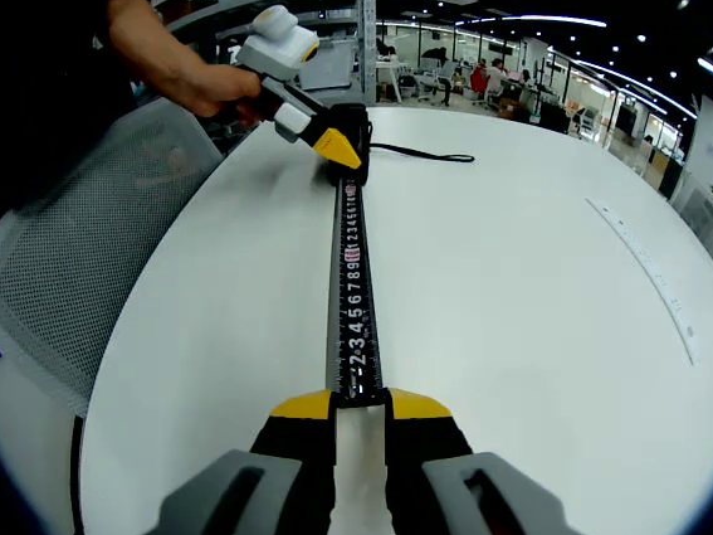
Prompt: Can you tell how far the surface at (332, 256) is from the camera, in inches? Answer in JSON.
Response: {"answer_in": 8.0}

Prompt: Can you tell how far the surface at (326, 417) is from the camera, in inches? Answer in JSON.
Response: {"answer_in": 3.2}

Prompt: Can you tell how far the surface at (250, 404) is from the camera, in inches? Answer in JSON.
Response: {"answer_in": 5.2}

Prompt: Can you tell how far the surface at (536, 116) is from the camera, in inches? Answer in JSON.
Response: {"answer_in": 128.0}

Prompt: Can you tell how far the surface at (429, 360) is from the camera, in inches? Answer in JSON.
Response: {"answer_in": 5.8}

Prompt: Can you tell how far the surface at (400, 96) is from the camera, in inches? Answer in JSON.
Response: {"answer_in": 144.2}

